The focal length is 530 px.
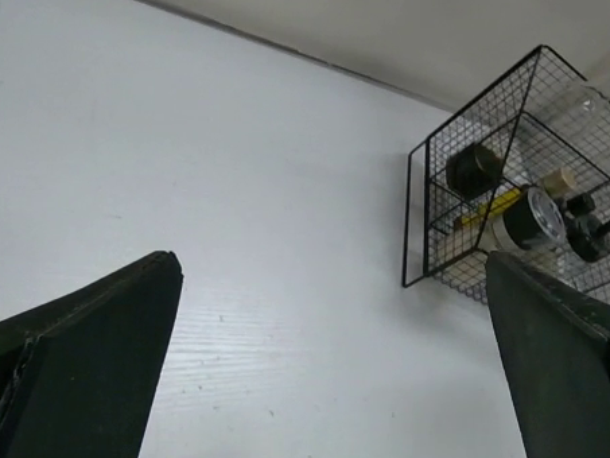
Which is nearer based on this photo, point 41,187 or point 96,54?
point 41,187

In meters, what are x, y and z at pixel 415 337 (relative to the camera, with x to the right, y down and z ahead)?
(0.123, 0.119, 0.579)

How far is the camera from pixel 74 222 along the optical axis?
1.425 ft

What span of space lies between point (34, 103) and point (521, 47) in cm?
69.1

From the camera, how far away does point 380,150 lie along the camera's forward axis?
0.698 m

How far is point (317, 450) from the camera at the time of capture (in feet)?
1.500

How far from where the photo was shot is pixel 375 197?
2.128 ft

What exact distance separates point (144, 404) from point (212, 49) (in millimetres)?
547

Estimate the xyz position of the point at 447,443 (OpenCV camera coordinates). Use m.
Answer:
(0.146, 0.219, 0.534)

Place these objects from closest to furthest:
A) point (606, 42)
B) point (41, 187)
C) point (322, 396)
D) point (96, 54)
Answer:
1. point (41, 187)
2. point (322, 396)
3. point (96, 54)
4. point (606, 42)

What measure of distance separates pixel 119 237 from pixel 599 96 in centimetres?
51.3

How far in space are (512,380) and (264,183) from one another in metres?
0.454

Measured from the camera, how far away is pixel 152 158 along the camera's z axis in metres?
0.501

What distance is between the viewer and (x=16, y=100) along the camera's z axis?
454 millimetres

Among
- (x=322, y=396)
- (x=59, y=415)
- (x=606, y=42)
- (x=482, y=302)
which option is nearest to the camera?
(x=59, y=415)

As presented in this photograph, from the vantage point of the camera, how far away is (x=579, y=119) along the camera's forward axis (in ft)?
1.856

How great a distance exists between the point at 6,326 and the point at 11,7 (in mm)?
498

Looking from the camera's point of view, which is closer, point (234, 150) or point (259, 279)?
point (259, 279)

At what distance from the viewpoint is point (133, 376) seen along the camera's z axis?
12.2cm

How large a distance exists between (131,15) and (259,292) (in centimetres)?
32.7

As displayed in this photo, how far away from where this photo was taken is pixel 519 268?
0.394 feet

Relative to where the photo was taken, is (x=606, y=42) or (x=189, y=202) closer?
(x=189, y=202)

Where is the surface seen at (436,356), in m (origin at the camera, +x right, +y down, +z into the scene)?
(0.147, 0.141, 0.581)
